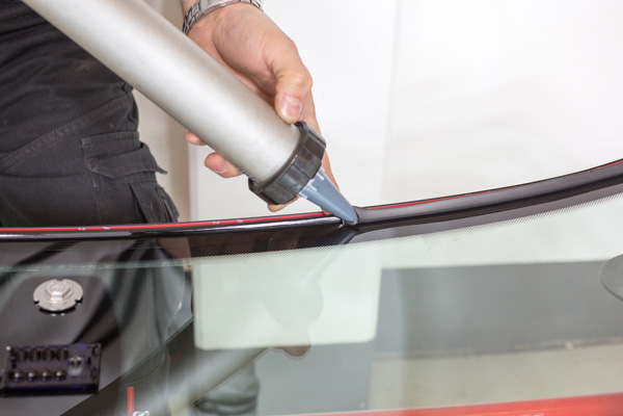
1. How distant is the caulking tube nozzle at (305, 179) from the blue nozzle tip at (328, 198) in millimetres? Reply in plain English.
Measured in 3D, the distance from the blue nozzle tip at (328, 198) to the caulking tube nozzle at (305, 179) is 48 mm.
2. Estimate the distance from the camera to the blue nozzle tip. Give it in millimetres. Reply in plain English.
In camera coordinates, the blue nozzle tip has a depth of 827 mm.
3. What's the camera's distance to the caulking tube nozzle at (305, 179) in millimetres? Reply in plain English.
The caulking tube nozzle at (305, 179) appears at a camera distance of 784 mm.
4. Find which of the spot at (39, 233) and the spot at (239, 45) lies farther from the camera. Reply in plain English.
Of the spot at (39, 233) and the spot at (239, 45), the camera is farther from the spot at (239, 45).
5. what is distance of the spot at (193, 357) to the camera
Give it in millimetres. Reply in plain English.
The picture puts the spot at (193, 357) at a depth of 749 mm.
